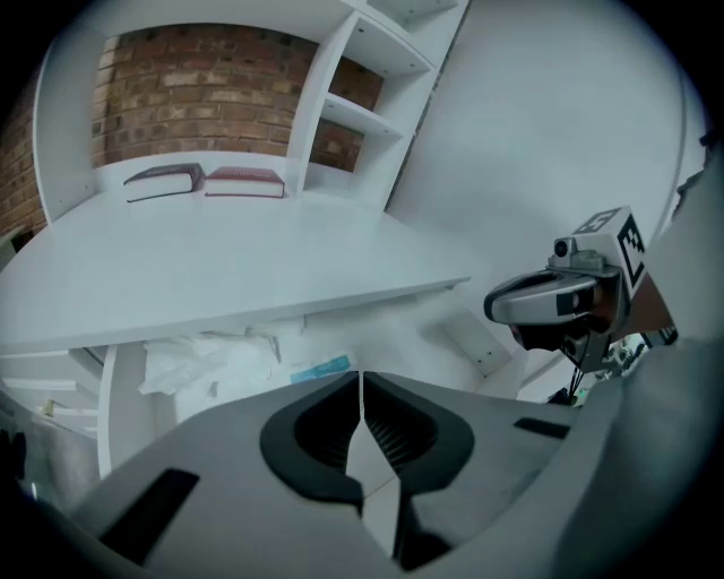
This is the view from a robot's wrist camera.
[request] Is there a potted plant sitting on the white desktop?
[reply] No, there is no potted plant on the desktop.
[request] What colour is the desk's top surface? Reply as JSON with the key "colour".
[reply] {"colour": "white"}
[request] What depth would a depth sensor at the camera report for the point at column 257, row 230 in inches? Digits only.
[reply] 8.3
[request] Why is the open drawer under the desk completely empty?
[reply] It isn't empty; the open drawer holds some crumpled white material and a blue and white item.
